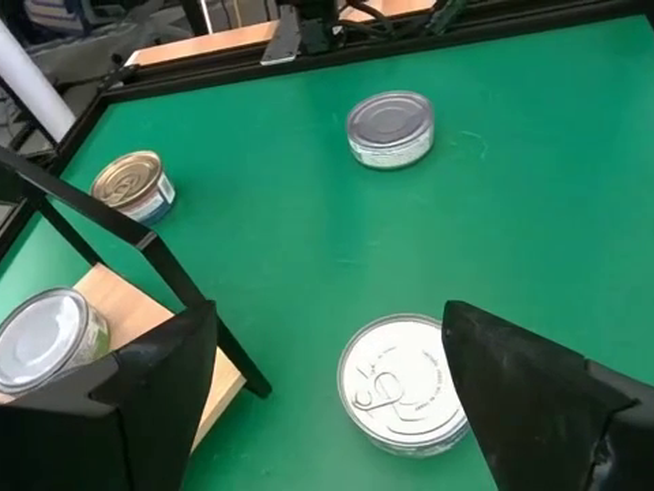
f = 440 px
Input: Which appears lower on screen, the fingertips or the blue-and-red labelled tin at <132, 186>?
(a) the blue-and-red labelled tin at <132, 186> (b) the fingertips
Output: b
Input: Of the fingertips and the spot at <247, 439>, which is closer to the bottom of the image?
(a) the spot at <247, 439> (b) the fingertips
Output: a
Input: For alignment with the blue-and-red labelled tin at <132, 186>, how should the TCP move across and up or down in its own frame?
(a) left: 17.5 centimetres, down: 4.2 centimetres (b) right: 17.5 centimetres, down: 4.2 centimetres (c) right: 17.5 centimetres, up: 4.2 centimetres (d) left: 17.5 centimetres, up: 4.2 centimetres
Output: a
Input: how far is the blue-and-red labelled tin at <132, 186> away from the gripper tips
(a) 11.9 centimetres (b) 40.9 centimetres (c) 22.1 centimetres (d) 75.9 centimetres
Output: b
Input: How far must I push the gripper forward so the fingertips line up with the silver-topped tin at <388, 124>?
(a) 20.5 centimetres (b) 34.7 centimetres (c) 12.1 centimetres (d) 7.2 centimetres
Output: b
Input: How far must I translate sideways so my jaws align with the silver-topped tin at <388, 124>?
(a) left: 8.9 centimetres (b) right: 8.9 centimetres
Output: b
